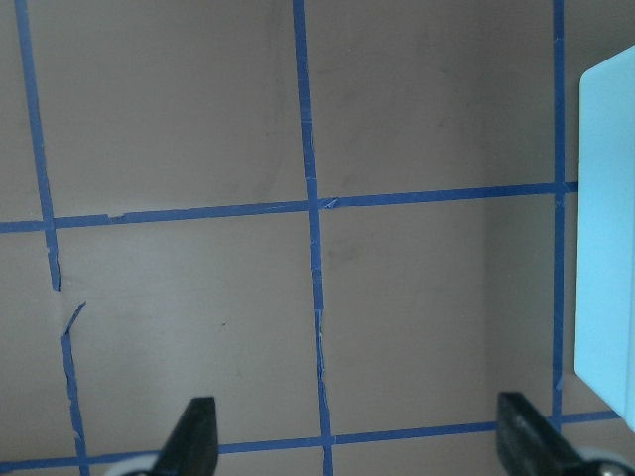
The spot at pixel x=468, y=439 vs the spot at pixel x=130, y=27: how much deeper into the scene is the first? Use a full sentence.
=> The front-to-back separation from the spot at pixel x=130, y=27 back to the spot at pixel x=468, y=439 is 7.1 centimeters.
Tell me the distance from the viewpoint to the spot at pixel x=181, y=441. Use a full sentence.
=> The camera depth at the spot at pixel x=181, y=441 is 11.6 centimeters.
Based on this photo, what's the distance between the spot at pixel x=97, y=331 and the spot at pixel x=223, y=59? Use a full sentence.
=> The spot at pixel x=97, y=331 and the spot at pixel x=223, y=59 are 28.3 centimeters apart.
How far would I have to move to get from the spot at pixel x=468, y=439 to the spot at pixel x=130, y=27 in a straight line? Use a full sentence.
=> A straight line from the spot at pixel x=468, y=439 to the spot at pixel x=130, y=27 would be 51.4 centimeters long.
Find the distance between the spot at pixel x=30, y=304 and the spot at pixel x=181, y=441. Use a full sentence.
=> Taking depth into account, the spot at pixel x=30, y=304 and the spot at pixel x=181, y=441 are 40.0 centimeters apart.
